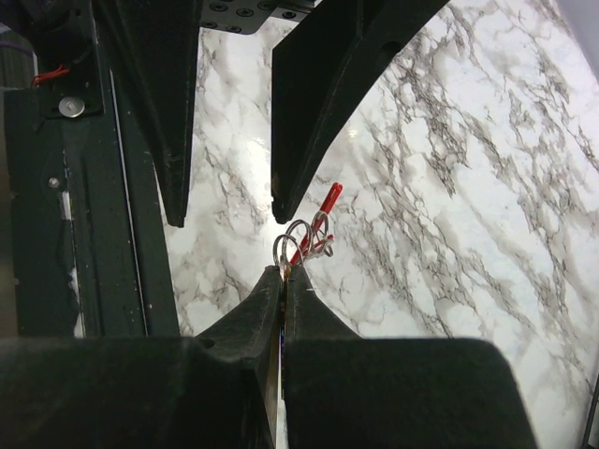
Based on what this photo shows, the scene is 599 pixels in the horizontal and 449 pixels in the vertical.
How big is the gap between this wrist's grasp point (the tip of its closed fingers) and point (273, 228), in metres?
0.308

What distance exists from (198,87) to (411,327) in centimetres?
41.7

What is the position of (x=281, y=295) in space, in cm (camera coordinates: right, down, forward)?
(-0.6, 2.1, 11.5)

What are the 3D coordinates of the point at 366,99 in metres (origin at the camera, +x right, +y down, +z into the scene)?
(0.093, -0.182, 0.526)

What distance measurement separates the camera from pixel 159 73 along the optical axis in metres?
0.095

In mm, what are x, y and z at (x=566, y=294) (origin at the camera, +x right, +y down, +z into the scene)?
(353, 90, 484)

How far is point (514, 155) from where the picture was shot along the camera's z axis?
0.534 m

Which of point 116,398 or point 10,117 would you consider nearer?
point 116,398

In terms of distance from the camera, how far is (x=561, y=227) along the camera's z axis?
1.677 feet

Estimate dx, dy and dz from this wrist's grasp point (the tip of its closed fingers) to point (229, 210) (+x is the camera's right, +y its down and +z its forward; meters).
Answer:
(-0.083, -0.040, 0.305)

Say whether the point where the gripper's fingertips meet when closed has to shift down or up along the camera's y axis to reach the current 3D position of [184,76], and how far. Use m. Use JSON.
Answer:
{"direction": "up", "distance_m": 0.060}

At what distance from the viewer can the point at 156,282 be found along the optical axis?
0.422m

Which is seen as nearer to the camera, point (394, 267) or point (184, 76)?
point (184, 76)

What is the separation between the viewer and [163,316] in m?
0.413

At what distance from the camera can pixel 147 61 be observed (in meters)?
0.092

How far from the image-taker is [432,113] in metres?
0.535

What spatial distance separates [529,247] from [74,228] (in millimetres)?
579

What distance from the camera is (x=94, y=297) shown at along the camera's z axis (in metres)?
0.405

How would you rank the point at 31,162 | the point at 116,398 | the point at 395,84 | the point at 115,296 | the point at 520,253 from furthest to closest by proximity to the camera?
the point at 395,84 > the point at 520,253 > the point at 31,162 > the point at 115,296 > the point at 116,398

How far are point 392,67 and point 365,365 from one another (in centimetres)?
58.9

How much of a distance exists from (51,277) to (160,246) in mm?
120

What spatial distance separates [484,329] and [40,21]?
2.042 feet

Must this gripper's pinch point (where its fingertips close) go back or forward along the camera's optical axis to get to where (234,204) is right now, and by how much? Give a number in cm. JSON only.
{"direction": "forward", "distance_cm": 30.8}

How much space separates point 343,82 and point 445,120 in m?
0.473

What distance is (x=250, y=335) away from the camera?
8.1 centimetres

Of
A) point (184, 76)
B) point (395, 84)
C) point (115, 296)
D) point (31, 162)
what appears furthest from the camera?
point (395, 84)
